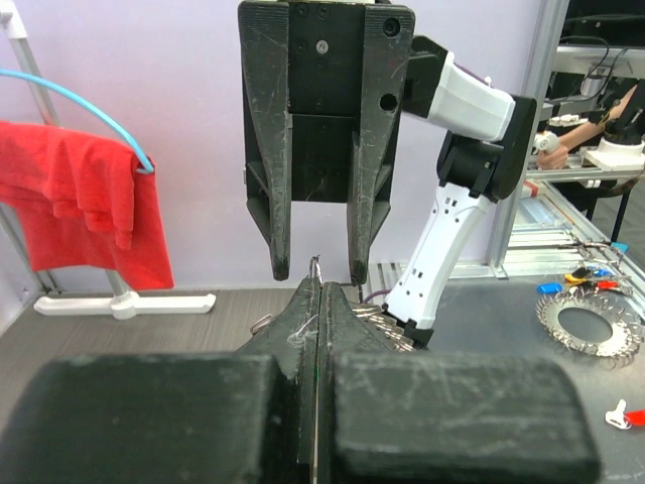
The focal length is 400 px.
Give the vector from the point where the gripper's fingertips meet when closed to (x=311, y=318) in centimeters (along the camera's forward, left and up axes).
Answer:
(-4.5, 0.1, -0.3)

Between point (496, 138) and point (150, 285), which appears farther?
point (150, 285)

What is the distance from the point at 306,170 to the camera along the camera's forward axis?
0.219 metres

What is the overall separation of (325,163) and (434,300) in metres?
0.368

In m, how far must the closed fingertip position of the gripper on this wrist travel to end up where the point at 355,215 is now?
0.036

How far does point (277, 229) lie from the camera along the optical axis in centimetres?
16.1

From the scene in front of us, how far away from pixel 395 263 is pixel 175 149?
0.511m

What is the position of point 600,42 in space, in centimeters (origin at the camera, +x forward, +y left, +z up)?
(77.6, -55.2, 39.9)

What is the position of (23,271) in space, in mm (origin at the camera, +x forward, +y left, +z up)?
(841, 644, -61)

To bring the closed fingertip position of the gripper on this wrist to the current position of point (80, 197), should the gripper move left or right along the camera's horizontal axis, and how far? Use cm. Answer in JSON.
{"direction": "left", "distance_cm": 33.8}

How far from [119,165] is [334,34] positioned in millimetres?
440

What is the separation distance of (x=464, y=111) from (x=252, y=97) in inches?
11.47

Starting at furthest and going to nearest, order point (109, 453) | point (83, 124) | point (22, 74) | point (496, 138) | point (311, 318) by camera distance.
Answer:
1. point (83, 124)
2. point (22, 74)
3. point (496, 138)
4. point (311, 318)
5. point (109, 453)

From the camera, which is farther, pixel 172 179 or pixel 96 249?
pixel 172 179

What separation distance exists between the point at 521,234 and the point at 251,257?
2.127ft

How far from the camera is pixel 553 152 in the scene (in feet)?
3.928

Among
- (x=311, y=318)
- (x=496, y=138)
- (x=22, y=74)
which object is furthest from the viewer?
(x=22, y=74)

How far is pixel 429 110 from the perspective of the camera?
1.139ft

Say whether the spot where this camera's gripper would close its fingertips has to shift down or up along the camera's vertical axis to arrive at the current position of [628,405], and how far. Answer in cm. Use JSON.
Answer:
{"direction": "down", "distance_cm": 22.1}

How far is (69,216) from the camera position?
581 mm

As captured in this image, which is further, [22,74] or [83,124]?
[83,124]

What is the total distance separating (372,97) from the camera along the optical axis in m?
0.174

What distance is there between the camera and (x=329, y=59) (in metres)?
0.188

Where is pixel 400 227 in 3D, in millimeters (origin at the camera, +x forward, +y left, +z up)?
(838, -165, 34)

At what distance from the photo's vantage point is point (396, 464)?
0.030 m

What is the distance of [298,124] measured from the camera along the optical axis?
0.204 meters

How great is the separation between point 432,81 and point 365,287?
1.795 ft
